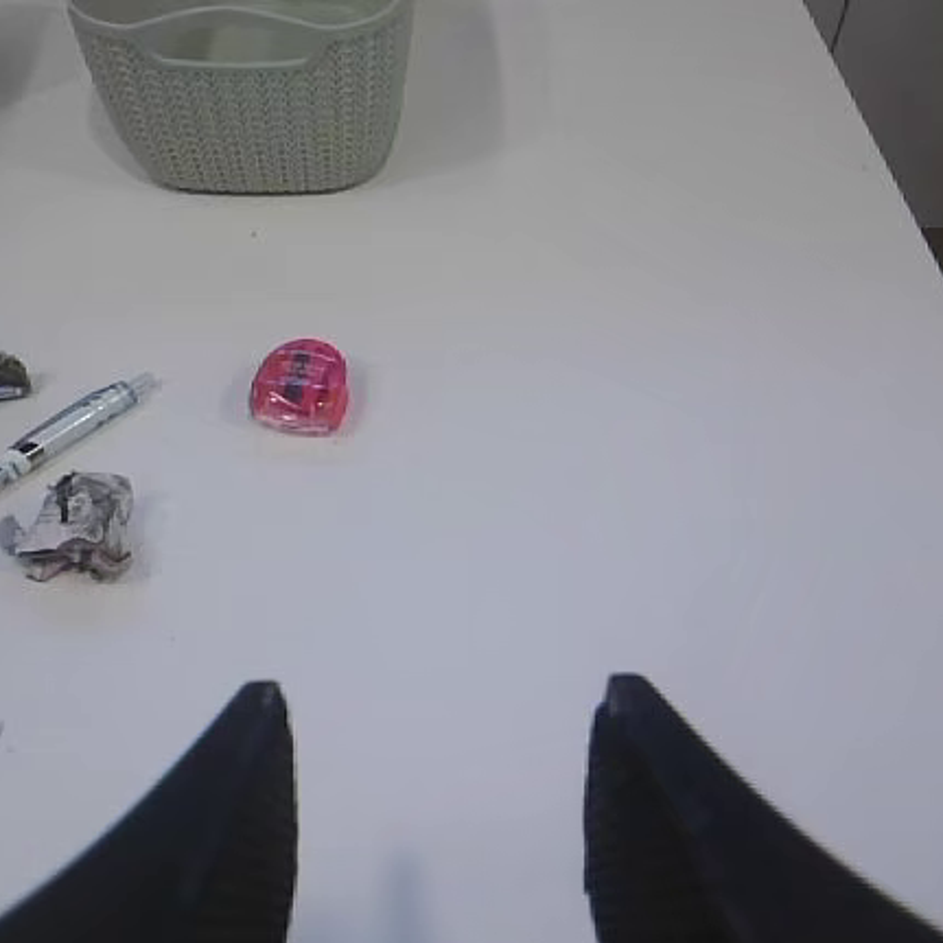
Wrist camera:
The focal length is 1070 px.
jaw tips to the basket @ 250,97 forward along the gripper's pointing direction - 404 mm
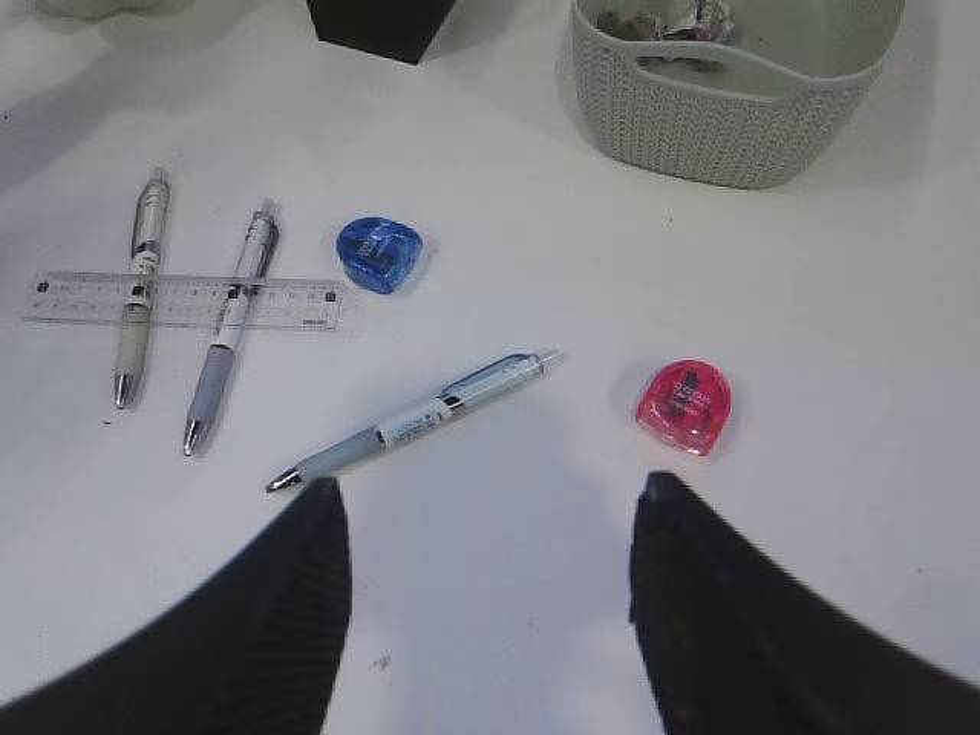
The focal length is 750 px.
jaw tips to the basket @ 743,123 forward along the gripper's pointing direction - 264 mm
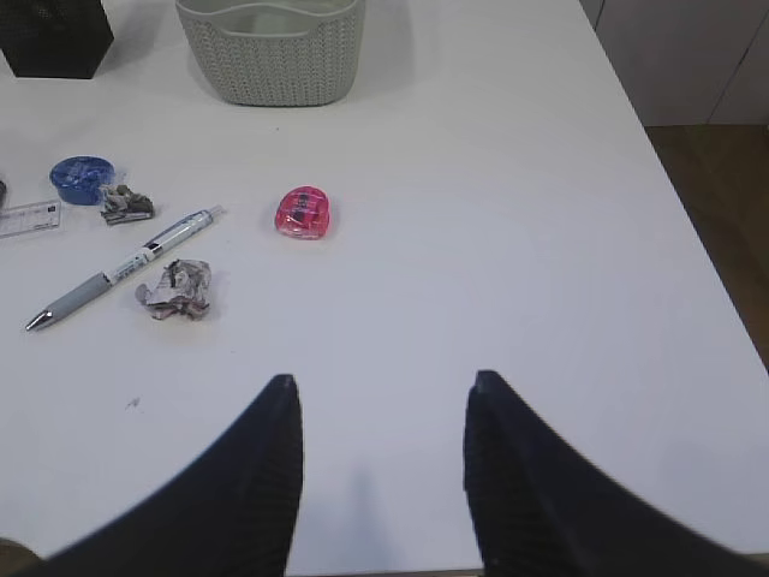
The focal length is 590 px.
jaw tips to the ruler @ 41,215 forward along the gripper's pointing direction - 314 mm
